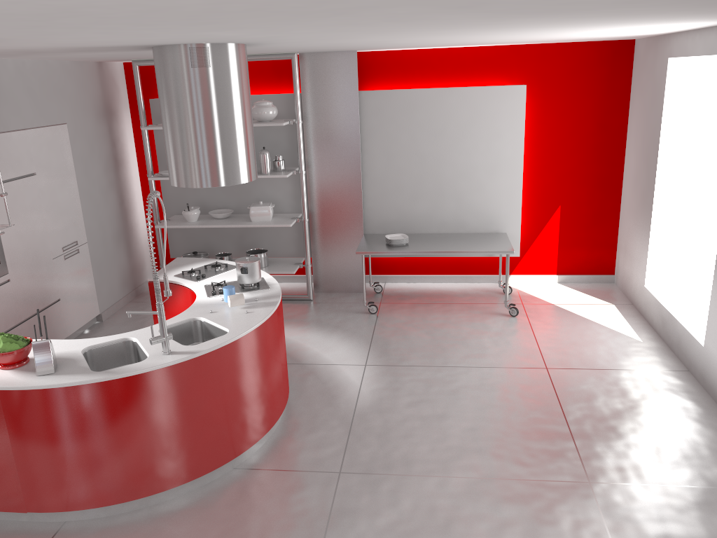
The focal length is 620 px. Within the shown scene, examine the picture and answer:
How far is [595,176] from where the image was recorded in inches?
265

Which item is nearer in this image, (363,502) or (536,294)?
(363,502)

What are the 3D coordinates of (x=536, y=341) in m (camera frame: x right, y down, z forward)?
(1.61, 0.66, 5.62)

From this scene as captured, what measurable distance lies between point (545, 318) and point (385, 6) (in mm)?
4452

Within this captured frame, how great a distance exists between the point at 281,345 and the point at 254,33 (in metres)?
2.09

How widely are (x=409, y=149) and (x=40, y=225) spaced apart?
3.64 metres

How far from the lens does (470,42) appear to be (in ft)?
18.1

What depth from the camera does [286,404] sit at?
4.71m

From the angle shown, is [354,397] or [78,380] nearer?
[78,380]

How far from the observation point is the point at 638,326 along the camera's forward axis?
19.2 ft

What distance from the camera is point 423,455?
4.01 meters

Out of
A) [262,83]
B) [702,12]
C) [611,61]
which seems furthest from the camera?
[262,83]

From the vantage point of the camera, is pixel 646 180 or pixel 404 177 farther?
pixel 404 177

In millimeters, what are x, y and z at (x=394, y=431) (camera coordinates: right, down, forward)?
(250, 1123, 4302)

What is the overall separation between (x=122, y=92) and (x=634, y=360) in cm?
592

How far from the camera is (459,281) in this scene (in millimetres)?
7255

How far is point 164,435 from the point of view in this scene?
3533 millimetres

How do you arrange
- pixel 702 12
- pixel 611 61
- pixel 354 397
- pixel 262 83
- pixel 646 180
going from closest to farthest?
pixel 702 12, pixel 354 397, pixel 646 180, pixel 611 61, pixel 262 83

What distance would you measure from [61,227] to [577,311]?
5.08 meters

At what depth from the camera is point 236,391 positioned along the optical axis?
151 inches

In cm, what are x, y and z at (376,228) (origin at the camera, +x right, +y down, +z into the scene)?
(20, -45, 689)

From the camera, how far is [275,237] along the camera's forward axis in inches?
278

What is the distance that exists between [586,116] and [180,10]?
5382 mm
